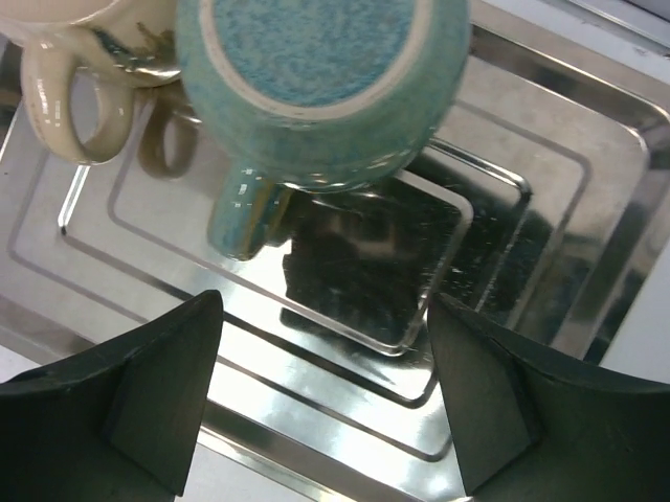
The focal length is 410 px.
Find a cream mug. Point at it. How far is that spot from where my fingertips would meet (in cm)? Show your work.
Where the fingertips would meet: pixel (324, 301), depth ≈ 14.9 cm
Cream mug: pixel (117, 39), depth ≈ 15.7 cm
Ahead = object depth - fingertip depth = 15.7 - 14.9 = 0.8 cm
Right of the fingertips ≈ -8.0 cm
Down from the fingertips ≈ -10.0 cm
Total distance = sqrt(ahead^2 + right^2 + down^2) = sqrt(0.8^2 + (-8.0)^2 + (-10.0)^2) = 12.8 cm
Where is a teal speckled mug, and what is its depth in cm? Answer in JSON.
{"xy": [321, 94], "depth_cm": 12.8}
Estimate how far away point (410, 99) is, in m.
0.129
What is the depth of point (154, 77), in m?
0.193
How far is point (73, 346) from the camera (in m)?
0.226
